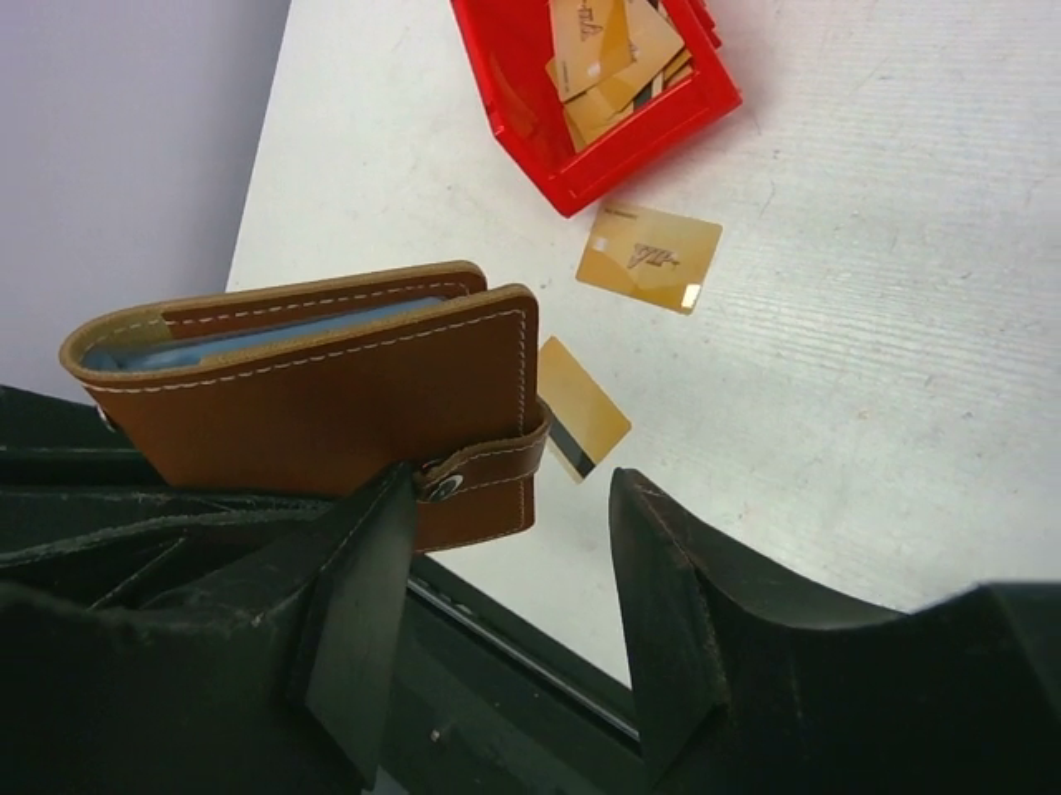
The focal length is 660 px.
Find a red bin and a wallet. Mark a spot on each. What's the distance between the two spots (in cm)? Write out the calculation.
Red bin: pixel (506, 33), depth ≈ 42.4 cm
Wallet: pixel (300, 388), depth ≈ 11.8 cm
Gap across the image ≈ 23.7 cm
Depth gap = 42.4 - 11.8 = 30.6 cm
Straight-line distance = sqrt(gap across the image^2 + depth gap^2) = sqrt(23.7^2 + 30.6^2) = 38.7 cm
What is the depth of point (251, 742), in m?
0.061
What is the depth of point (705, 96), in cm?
33.8
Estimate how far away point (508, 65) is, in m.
0.407
